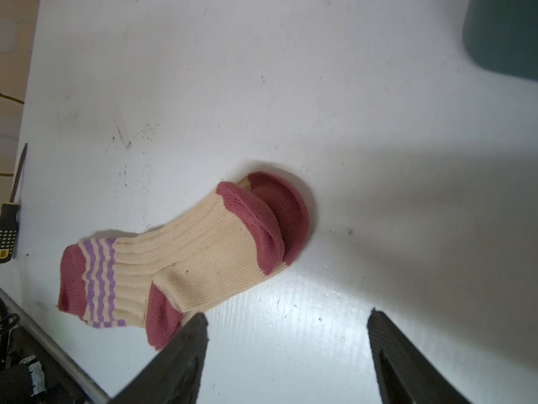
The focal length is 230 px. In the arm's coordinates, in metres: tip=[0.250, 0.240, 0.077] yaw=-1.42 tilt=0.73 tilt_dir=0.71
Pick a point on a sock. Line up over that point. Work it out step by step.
Sock: pixel (167, 272)
Spot straight below the gripper: (326, 288)
Error right in the image ≈ -0.145 m
Error up in the image ≈ 0.000 m
Image right, in the arm's axes = (cos(yaw), sin(yaw)) = (cos(-1.42), sin(-1.42)) = (0.150, -0.989)
Image up, in the arm's axes = (-sin(yaw), cos(yaw)) = (0.989, 0.150)
Move = error right × image right + error up × image up = -0.145 × (0.150, -0.989) + 0.000 × (0.989, 0.150) = (-0.022, 0.143) m
Goal = tip + move = (0.250, 0.240) + (-0.022, 0.143) = (0.228, 0.383) m
Distance to move = √((-0.022)² + 0.143²) = 0.145 m
Already lined up (within 0.02 m)? 0.145 ≥ 0.02, so no
